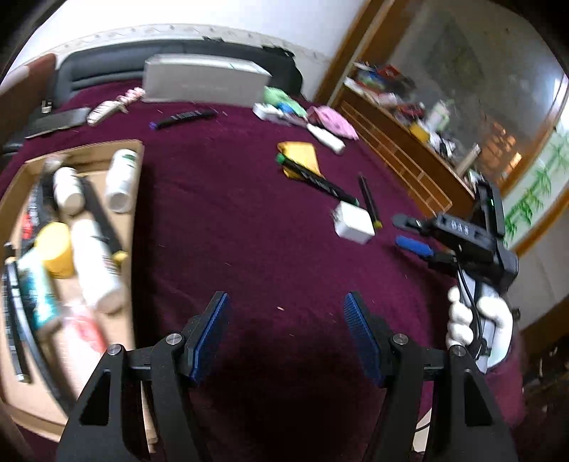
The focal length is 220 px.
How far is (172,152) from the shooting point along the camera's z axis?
11.24 inches

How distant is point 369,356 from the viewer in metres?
0.073

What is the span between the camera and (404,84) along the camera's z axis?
1.007 meters

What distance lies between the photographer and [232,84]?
1.293ft

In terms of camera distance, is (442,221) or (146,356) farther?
(442,221)

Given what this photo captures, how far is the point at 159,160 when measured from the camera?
10.50 inches

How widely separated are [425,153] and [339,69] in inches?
43.22

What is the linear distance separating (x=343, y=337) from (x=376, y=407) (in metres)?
0.092

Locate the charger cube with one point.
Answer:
[354, 222]

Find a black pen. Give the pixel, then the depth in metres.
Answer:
(185,117), 0.345 metres

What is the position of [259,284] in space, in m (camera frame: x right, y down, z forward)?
(-0.026, 0.043, 0.213)

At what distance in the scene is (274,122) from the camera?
1.528 feet

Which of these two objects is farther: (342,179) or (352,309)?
(342,179)

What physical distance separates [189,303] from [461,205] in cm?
106.1

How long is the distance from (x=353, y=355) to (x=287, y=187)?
0.809ft

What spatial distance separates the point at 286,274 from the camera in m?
0.231

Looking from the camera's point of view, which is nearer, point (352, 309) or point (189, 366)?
point (189, 366)

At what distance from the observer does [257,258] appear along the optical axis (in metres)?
0.231

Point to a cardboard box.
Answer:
(128, 228)

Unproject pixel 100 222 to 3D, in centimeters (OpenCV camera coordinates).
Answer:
(-19.0, -1.9, 16.5)
